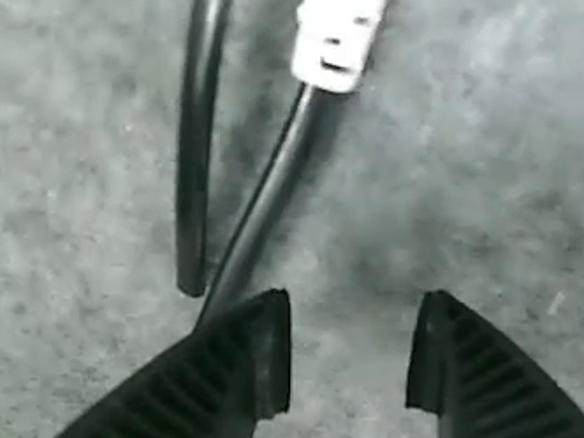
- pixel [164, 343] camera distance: 0.152 m.
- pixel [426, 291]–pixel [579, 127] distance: 0.039 m.
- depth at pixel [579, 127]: 0.127 m.
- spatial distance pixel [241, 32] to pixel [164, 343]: 0.062 m.
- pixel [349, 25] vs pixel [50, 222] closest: Pixel [349, 25].
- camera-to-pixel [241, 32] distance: 0.122 m.
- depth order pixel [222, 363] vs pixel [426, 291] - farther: Pixel [426, 291].
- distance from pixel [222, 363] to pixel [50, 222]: 0.047 m.
